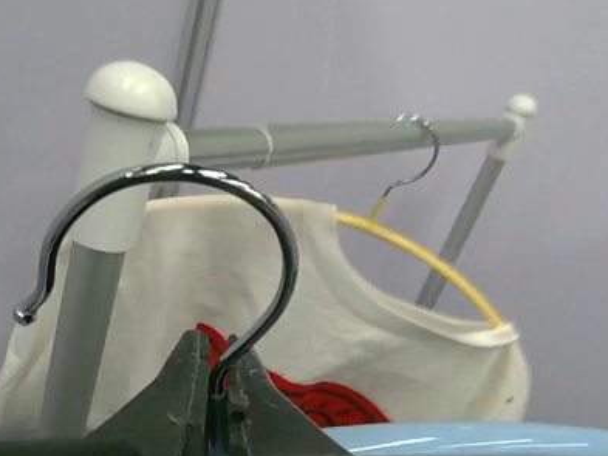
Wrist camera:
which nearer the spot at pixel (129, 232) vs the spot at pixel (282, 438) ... The spot at pixel (282, 438).
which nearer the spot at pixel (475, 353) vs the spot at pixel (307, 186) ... The spot at pixel (475, 353).
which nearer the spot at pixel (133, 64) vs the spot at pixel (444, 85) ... The spot at pixel (133, 64).
